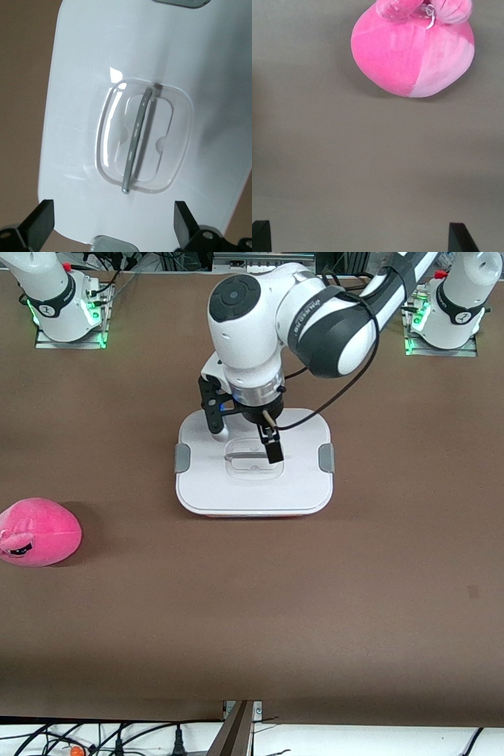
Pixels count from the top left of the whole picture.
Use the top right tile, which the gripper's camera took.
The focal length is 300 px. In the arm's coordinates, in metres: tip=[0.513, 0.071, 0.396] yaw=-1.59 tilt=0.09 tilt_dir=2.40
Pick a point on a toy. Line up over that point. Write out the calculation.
Toy: pixel (414, 40)
Spot straight below the gripper: (388, 112)
Error right in the image ~ 0.040 m
Error up in the image ~ 0.117 m
Image right, in the arm's axes = (cos(yaw), sin(yaw)) = (cos(-1.59), sin(-1.59)) = (-0.019, -1.000)
Image up, in the arm's axes = (-sin(yaw), cos(yaw)) = (1.000, -0.019)
Move = error right * image right + error up * image up = 0.040 * (-0.019, -1.000) + 0.117 * (1.000, -0.019) = (0.116, -0.042) m
Goal = tip + move = (0.513, 0.071) + (0.116, -0.042) = (0.629, 0.029) m
Distance to move = sqrt(0.116**2 + (-0.042)**2) = 0.123 m
Lined up before moving (within 0.02 m)? 0.123 >= 0.02, so no
